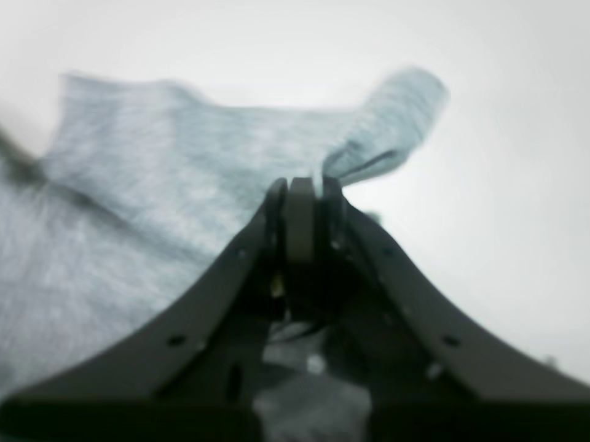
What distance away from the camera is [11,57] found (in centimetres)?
16.6

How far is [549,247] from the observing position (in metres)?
0.121

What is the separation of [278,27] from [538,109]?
0.368 feet

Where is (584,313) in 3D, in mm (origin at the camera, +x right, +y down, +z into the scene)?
(114, 37, 120)

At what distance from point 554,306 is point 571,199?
0.141 ft

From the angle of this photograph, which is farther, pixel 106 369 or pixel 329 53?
pixel 329 53

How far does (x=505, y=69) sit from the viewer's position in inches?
4.97

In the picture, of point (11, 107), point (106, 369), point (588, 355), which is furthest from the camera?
point (11, 107)

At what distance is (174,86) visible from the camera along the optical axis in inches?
5.94

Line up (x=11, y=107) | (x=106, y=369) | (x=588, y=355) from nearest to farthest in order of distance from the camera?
(x=106, y=369), (x=588, y=355), (x=11, y=107)

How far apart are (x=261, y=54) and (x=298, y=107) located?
0.029 meters

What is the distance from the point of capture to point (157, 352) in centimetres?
5.7

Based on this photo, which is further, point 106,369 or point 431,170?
point 431,170

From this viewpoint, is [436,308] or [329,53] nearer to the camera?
[436,308]

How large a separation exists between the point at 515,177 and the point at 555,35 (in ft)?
0.199

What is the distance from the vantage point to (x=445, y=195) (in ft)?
0.427

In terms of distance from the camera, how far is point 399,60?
13.5cm

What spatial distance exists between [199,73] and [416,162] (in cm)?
10.0

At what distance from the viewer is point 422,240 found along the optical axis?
133 mm

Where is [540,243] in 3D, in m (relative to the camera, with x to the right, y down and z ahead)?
(0.097, 0.009, 0.122)

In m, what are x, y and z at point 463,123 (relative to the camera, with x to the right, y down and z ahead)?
(0.068, -0.040, 0.129)

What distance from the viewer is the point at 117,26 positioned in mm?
156

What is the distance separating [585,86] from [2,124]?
252 mm
